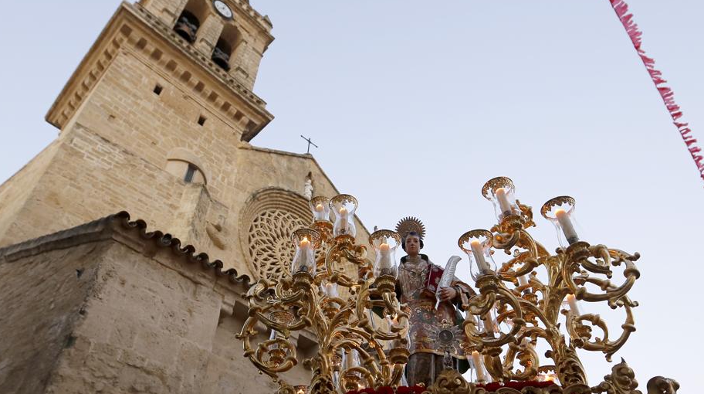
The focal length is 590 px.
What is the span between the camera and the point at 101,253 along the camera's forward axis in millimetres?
6742

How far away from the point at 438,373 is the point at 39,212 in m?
7.29

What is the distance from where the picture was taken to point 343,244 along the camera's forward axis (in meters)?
5.20

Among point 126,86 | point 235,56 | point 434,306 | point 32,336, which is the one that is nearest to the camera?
point 434,306

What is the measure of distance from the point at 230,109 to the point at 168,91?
1704 mm

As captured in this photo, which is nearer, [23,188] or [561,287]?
[561,287]

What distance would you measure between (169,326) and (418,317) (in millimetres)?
3180

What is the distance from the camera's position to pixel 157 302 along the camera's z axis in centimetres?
686

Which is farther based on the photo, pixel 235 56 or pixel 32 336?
pixel 235 56

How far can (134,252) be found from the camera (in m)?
7.05

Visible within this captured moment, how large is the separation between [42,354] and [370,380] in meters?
3.35

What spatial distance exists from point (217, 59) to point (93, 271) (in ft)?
38.0

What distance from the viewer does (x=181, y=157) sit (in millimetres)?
12646

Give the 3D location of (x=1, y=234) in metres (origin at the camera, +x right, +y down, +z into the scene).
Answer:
(-5.09, 0.54, 8.53)

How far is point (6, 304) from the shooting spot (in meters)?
7.08

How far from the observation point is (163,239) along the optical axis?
283 inches

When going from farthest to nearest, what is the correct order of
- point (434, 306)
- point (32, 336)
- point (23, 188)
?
point (23, 188) → point (32, 336) → point (434, 306)

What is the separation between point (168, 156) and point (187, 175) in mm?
568

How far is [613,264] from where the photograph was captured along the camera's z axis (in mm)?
4364

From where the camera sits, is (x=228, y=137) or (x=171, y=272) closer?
(x=171, y=272)

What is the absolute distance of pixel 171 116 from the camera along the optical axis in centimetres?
1326

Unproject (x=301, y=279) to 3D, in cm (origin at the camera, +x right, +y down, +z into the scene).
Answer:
(-40, 64, 463)

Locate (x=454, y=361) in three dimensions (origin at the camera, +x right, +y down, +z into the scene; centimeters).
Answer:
(85, 136, 493)
